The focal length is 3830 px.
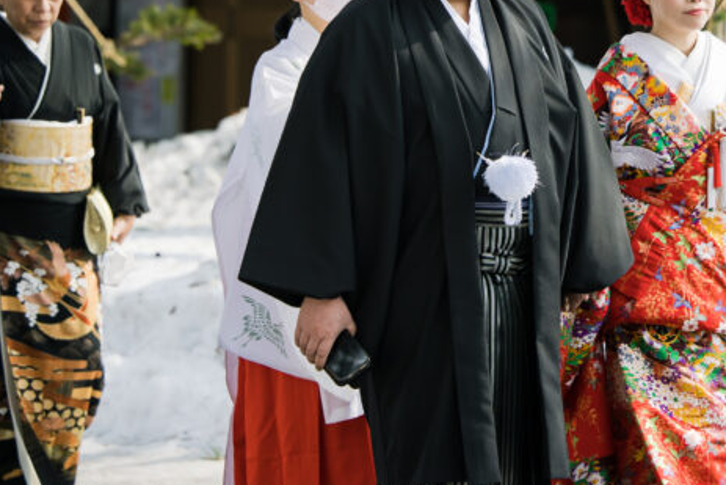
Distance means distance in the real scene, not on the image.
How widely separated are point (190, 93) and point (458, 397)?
18700 millimetres

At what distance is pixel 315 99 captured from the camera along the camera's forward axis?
7.93 metres

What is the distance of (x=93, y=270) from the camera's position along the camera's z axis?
11538mm

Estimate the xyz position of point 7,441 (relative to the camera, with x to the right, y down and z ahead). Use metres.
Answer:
(-1.05, 0.59, 11.34)

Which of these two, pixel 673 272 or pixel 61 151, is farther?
pixel 61 151

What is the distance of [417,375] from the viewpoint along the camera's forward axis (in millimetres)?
7896

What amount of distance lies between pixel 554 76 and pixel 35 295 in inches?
130

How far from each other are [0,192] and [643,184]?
2586mm

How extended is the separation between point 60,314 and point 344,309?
11.8 feet

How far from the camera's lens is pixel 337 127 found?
7.91 meters

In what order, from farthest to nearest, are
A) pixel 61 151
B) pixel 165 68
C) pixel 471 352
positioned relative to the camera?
pixel 165 68, pixel 61 151, pixel 471 352

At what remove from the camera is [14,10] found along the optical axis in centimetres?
1145

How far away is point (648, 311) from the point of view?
9336 millimetres

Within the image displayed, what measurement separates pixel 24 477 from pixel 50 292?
551 millimetres

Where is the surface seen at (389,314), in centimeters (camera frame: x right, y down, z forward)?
(6, 15, 794)

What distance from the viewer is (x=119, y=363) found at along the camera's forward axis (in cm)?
1526

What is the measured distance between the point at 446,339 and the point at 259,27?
18.2m

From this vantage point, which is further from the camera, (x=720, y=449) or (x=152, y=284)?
(x=152, y=284)

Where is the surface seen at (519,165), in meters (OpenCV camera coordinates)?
(0.32, -0.16, 7.88)

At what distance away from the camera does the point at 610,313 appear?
9.46 meters

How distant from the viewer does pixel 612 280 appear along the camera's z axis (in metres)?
8.48

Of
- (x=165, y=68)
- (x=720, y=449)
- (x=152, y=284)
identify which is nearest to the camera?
(x=720, y=449)

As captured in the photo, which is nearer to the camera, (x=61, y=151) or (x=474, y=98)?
(x=474, y=98)
